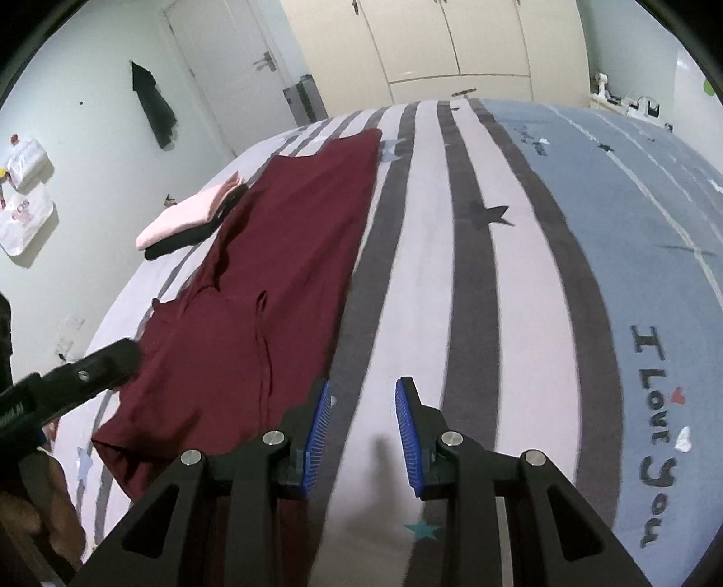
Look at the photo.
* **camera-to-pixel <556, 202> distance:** 0.268 m
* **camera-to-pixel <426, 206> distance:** 0.325 m
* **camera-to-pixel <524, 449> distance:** 0.139 m
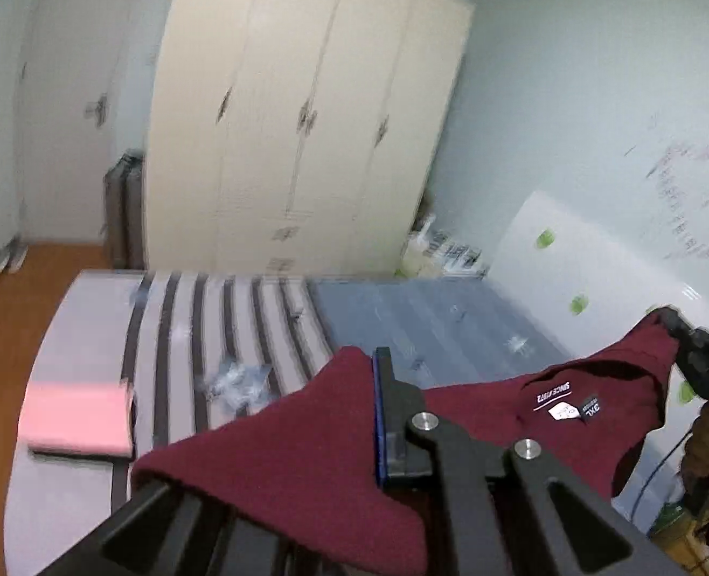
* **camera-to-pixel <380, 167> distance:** 1.683 m
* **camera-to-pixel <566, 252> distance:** 1.326 m
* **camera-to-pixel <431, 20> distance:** 1.273 m
